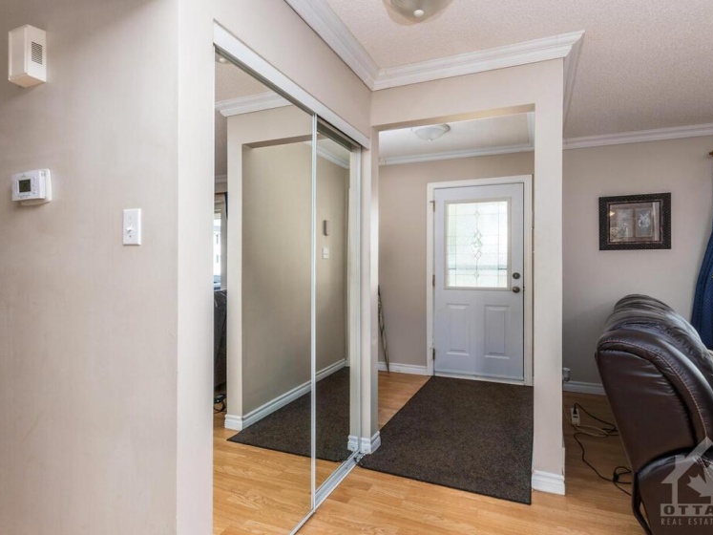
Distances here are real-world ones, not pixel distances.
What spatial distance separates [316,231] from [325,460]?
129 cm

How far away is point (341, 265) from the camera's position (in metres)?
2.45

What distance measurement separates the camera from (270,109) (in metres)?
1.77

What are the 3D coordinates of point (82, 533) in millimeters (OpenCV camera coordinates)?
(-932, 905, 1391)

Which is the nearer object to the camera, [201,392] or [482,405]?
[201,392]

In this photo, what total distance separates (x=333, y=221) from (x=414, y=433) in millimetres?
1680

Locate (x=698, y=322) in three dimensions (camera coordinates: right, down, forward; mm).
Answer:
(2915, 467, 3285)

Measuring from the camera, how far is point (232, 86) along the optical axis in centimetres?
153

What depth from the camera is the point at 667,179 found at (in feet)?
11.4

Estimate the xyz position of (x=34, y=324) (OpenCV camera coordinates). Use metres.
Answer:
(-1.18, 0.21, 1.50)

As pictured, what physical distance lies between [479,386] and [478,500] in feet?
6.46

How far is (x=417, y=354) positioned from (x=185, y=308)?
353cm

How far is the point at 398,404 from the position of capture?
3.49 m

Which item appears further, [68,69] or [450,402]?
[450,402]

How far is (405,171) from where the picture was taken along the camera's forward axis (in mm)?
4467

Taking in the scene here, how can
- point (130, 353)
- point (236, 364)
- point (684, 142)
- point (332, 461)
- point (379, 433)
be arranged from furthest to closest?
point (684, 142)
point (379, 433)
point (332, 461)
point (236, 364)
point (130, 353)

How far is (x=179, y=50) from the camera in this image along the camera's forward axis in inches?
48.0

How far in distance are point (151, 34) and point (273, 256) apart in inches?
36.8

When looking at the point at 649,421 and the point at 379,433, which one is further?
the point at 379,433

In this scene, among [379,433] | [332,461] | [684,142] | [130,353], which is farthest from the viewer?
[684,142]

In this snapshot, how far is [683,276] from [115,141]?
426 centimetres

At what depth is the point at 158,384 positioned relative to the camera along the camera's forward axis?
1.25 m

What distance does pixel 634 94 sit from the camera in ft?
9.04
